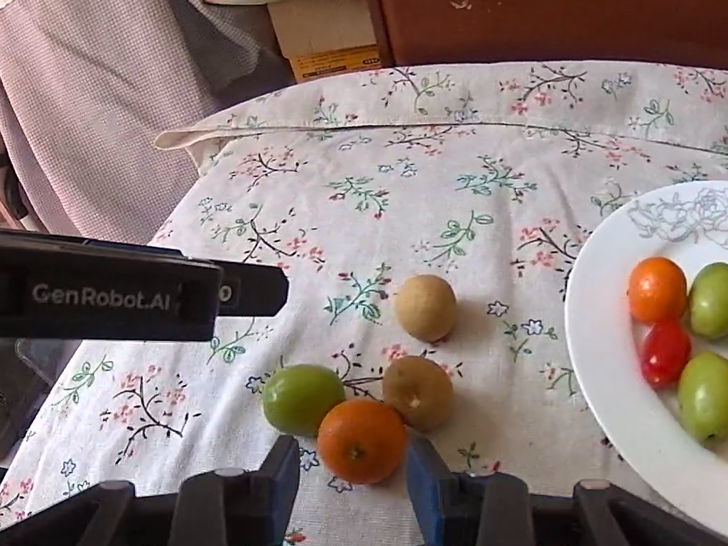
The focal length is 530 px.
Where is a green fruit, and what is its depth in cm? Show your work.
Location: (298, 397)
Opposite edges: (276, 428), (323, 367)
Size in the image = √((323 − 276)² + (428 − 367)²) = 77 px
True size ≈ 3.0 cm
Distance from the camera = focal length × true size ÷ size in the image = 530 × 3.0 ÷ 77 = 20.6 cm
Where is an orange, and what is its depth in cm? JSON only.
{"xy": [361, 438], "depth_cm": 16.8}
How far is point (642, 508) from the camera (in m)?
0.075
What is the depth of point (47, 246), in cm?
9.7
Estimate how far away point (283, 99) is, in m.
0.396
